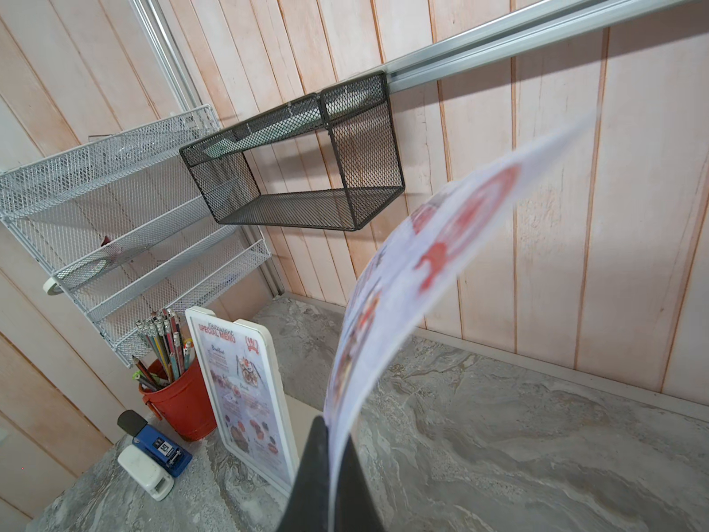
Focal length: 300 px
What depth does the camera see pixel (303, 356) at? Roughly is fine. Write numbers in words.
Answer: five hundred sixty-nine millimetres
which of pixel (468, 369) and pixel (83, 415) does the camera see from farther away
Answer: pixel (83, 415)
Guess how far pixel (487, 342) is from the lens. Roughly is fine. Write numbers in words.
Answer: five hundred one millimetres
How far away from the viewer does pixel (452, 399) sit? Roughly is fine. Write numbers in words.
Answer: four hundred twenty-two millimetres
Could you check which is nearer to the camera, pixel (53, 349) or pixel (506, 394)?
Answer: pixel (506, 394)
Based on this photo, what's the distance between pixel (506, 394) and pixel (487, 342)? Roughly is fine. Write numbers in words.
Answer: one hundred five millimetres
